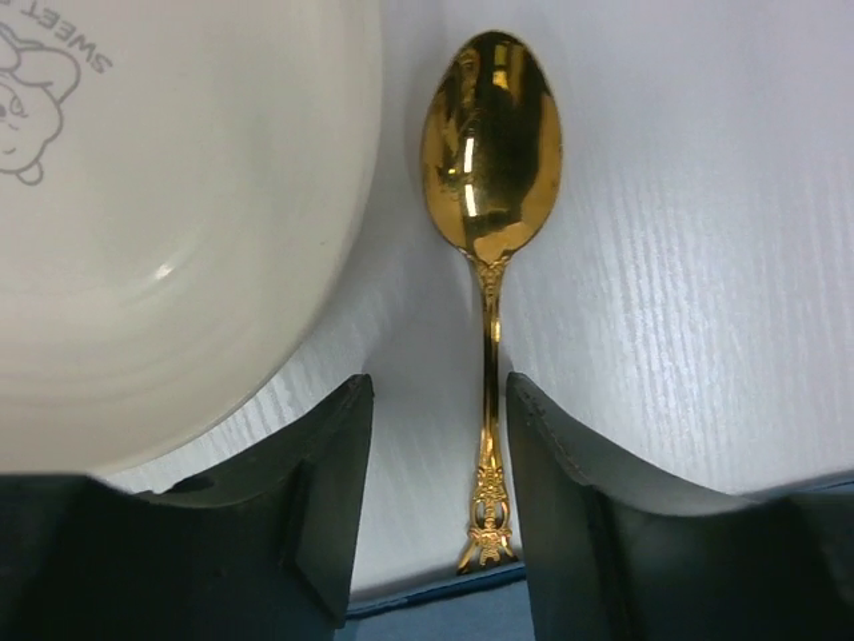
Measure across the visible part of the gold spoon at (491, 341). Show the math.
Real size ≈ 14.6 cm
Edges: (491, 31), (491, 560)
Size in the image = 560 - 31 = 529 px
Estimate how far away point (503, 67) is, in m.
0.11
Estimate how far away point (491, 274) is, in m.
0.14
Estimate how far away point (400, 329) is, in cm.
14.7
